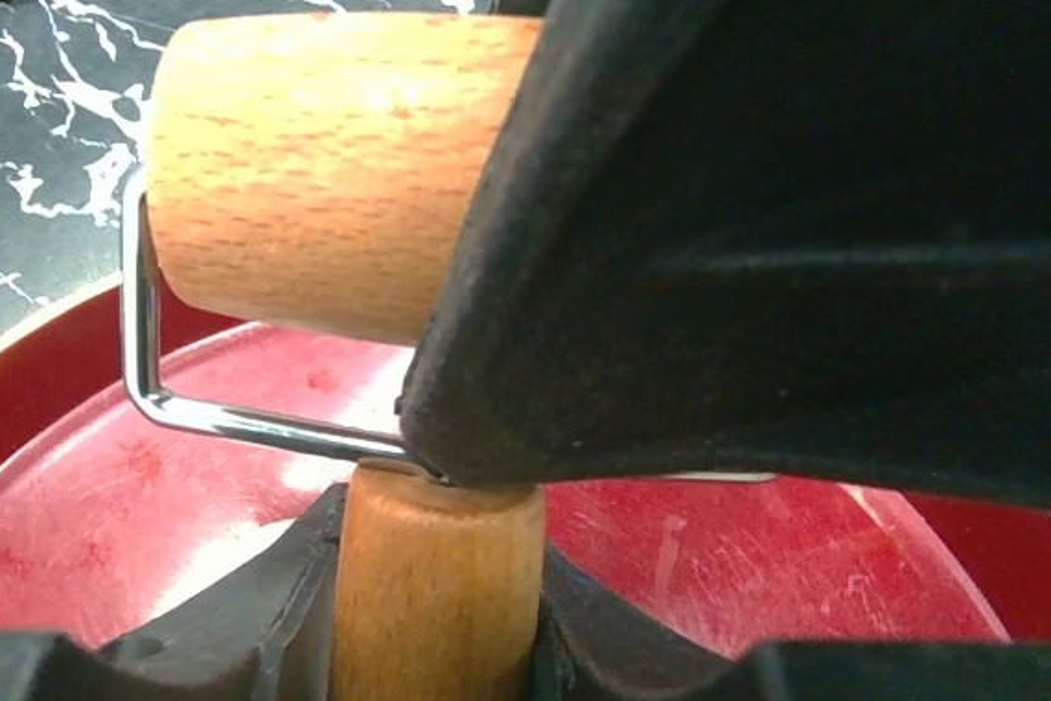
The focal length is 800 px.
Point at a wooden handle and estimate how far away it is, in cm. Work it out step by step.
Location: (330, 114)
Edge pixels: (329, 331), (348, 15)
Span in the image = √((348 - 329)² + (331 - 15)²) = 317 px
Physical span ≈ 2.6 cm
Depth = focal length · physical span / span in the image = 800 · 2.6 / 317 = 6.6 cm
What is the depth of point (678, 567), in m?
0.19
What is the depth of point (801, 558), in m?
0.19
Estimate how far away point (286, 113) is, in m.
0.06
